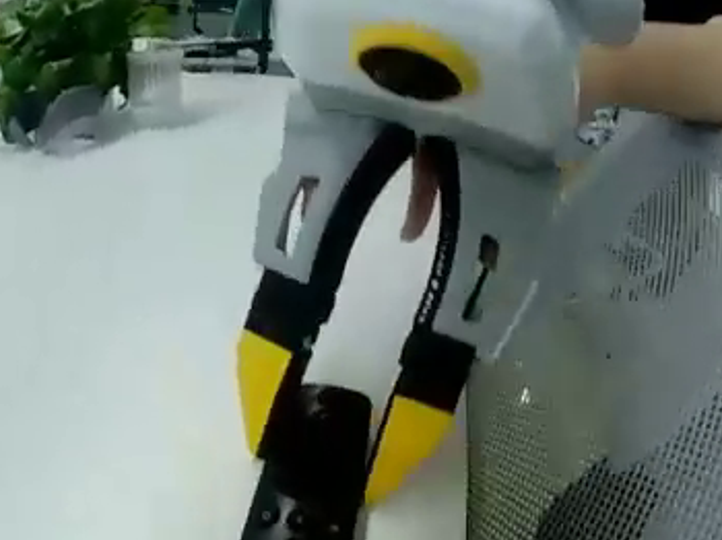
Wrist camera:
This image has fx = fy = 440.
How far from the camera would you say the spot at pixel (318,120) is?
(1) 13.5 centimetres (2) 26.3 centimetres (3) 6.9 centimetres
(1)
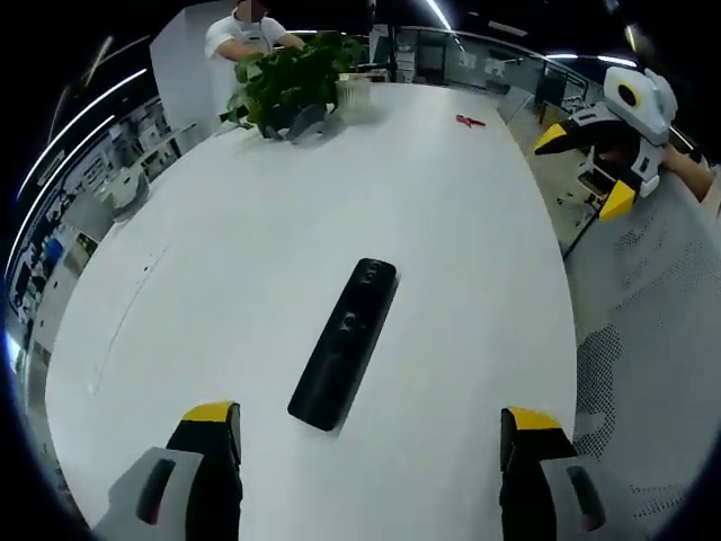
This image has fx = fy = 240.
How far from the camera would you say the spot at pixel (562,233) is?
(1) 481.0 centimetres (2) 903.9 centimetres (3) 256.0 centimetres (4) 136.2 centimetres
(4)
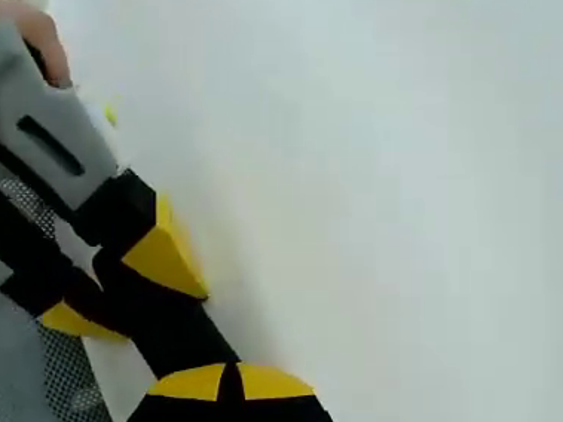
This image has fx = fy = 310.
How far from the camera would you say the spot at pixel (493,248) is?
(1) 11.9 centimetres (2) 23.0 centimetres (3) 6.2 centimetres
(1)
